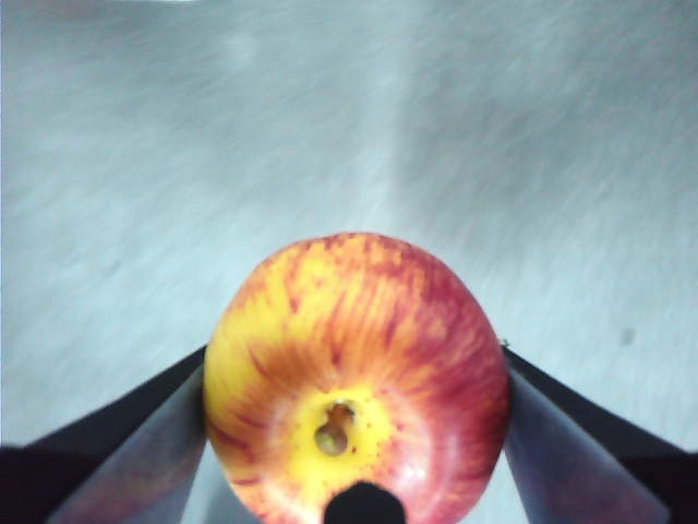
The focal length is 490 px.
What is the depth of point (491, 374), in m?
0.10
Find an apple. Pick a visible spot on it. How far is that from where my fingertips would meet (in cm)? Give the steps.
Where the fingertips would meet: pixel (357, 355), depth: about 13.4 cm
Apple: pixel (354, 368), depth: about 9.4 cm
Ahead = object depth - fingertip depth = 9.4 - 13.4 = -4.0 cm
Right of the fingertips: about 0.0 cm
Down from the fingertips: about -0.5 cm
Straight-line distance = sqrt(ahead^2 + right^2 + down^2) = sqrt((-4.0)^2 + 0.0^2 + (-0.5)^2) = 4.0 cm
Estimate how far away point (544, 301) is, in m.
0.22
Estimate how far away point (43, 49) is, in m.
0.24
